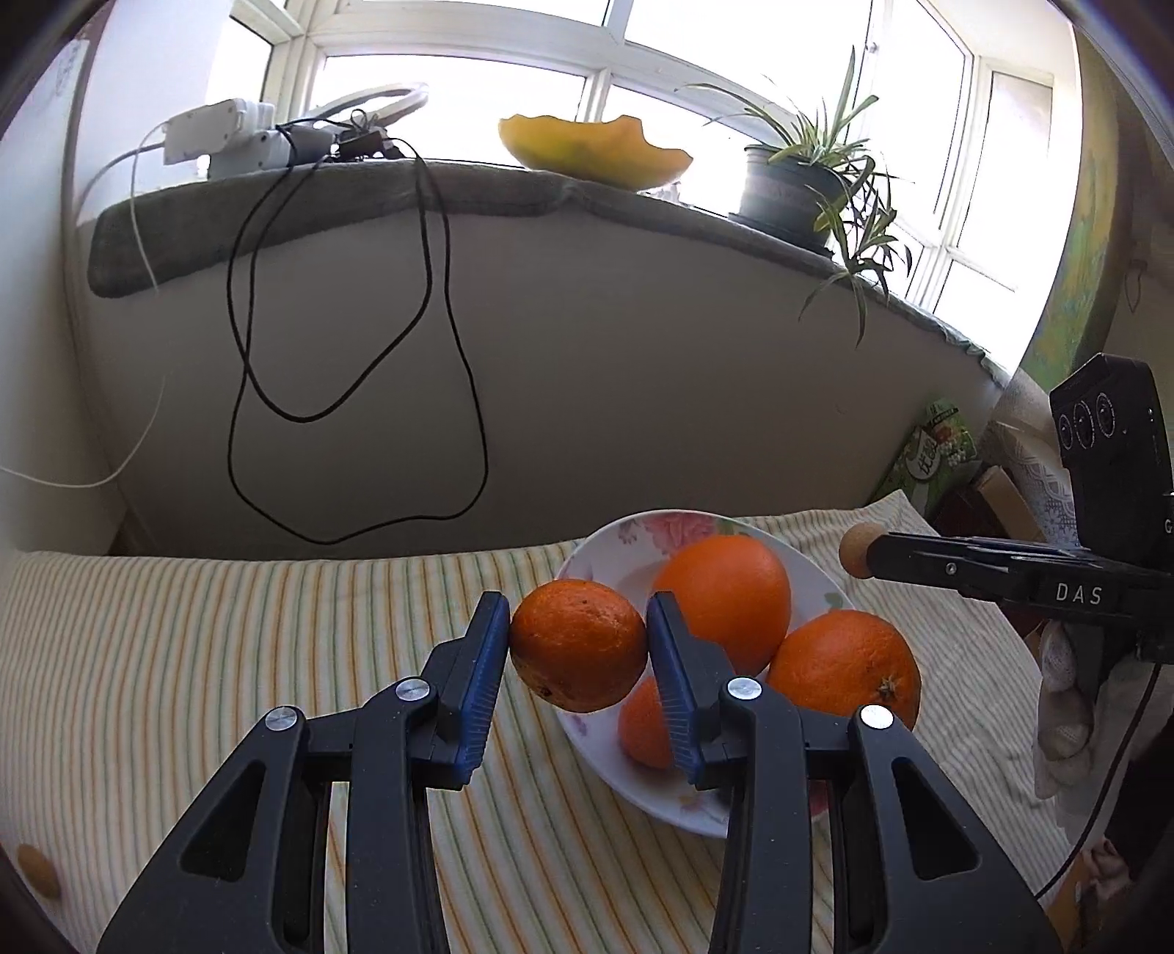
**Question:** Can you tell how far the small orange fruit near x=577, y=637 is from the camera in cm?
**Answer:** about 10.2 centimeters

**Question:** Can you tell how far the striped cloth near x=556, y=849 is from the camera in cm?
**Answer:** about 13.1 centimeters

**Question:** gripper aperture needed for the small orange fruit near x=577, y=637 in cm?
**Answer:** about 3.6 centimeters

**Question:** Could you work out the distance between the striped cloth near x=556, y=849 and the small orange fruit near x=577, y=637 in cm?
**Answer:** about 10.6 centimeters

